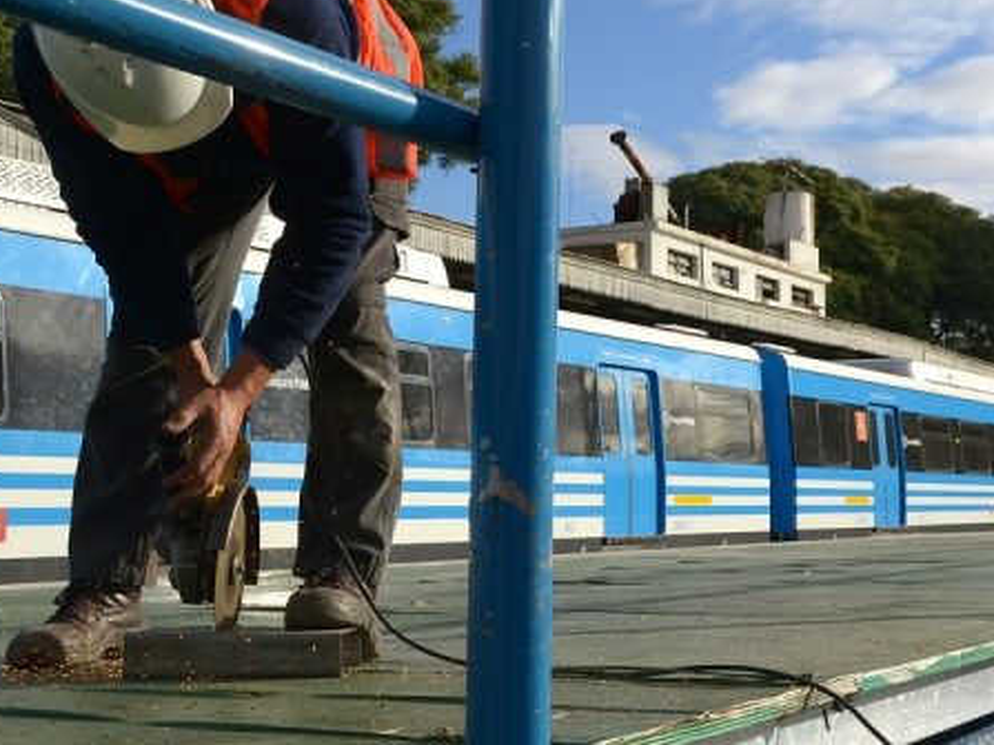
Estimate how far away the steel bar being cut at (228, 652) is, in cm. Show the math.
Opposite edges: (121, 652), (363, 652)
Actual span: about 37.9 cm
Apparent span = 363 - 121 = 242 px
Focal length: about 1600 px
Distance = focal length * actual span / apparent span = 1600 * 37.9 / 242 = 250.6 cm
